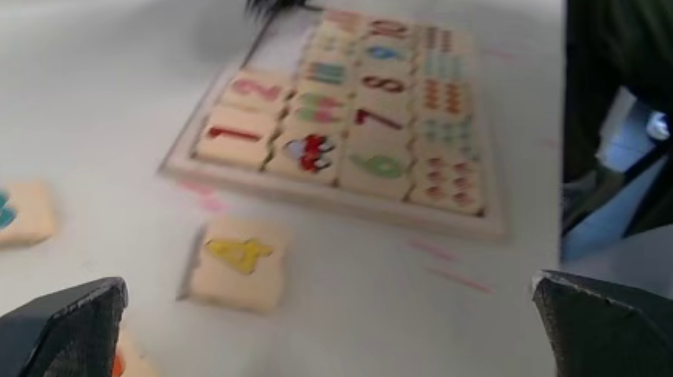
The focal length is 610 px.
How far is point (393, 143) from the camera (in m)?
0.257
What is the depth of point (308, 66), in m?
0.303
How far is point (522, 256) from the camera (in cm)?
22.0
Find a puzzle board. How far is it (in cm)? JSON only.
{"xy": [351, 113], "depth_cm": 27.2}
